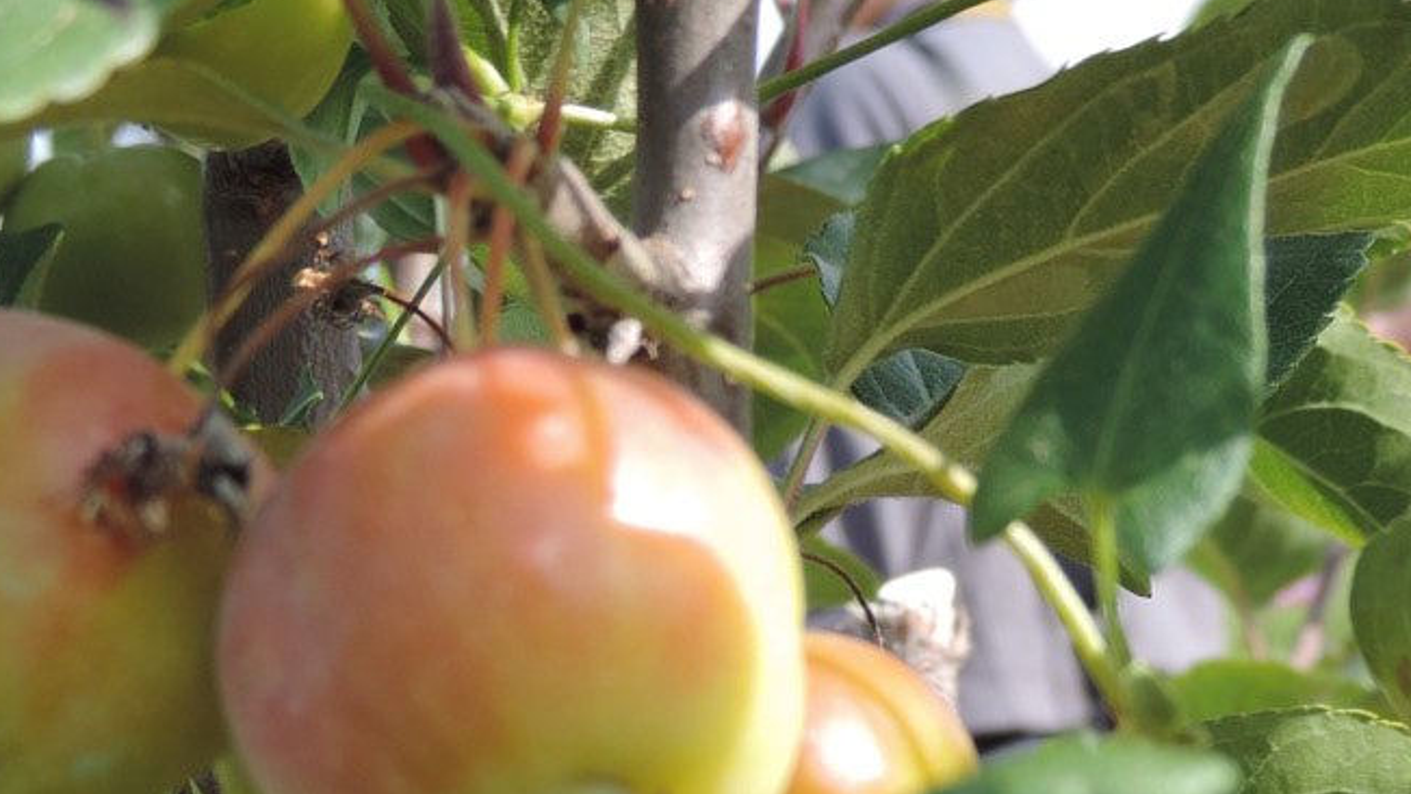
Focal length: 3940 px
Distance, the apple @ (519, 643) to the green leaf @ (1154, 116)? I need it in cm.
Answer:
About 10.0 cm
